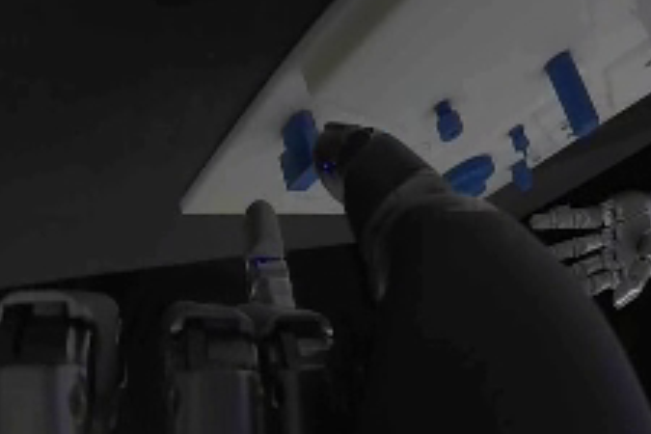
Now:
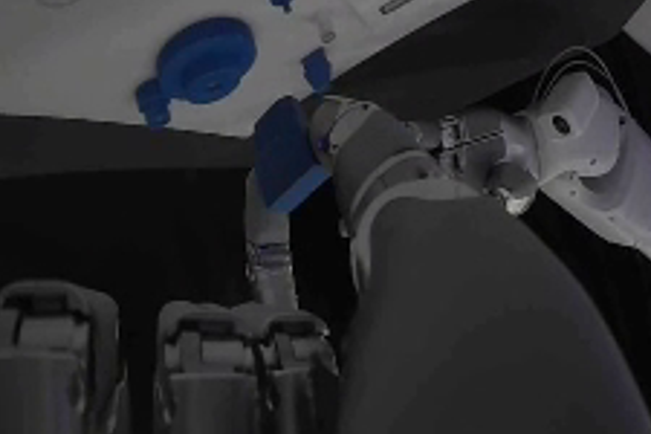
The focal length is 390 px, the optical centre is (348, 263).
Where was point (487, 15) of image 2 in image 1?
[637, 117]
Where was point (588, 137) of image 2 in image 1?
out of view
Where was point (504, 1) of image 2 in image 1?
[649, 106]
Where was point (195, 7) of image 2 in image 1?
[474, 154]
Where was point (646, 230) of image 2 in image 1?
out of view
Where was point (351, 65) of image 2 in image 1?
[543, 166]
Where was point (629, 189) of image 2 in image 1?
out of view
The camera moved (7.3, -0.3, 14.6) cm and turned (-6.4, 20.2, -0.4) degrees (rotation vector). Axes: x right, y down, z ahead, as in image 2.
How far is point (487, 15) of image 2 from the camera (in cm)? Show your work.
Match in image 1: (637, 117)
Lens distortion: too large to triangulate
Depth ≈ 33.5 cm
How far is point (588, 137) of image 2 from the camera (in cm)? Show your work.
Match in image 1: out of view, so can't triangulate
Depth ≈ 34.3 cm
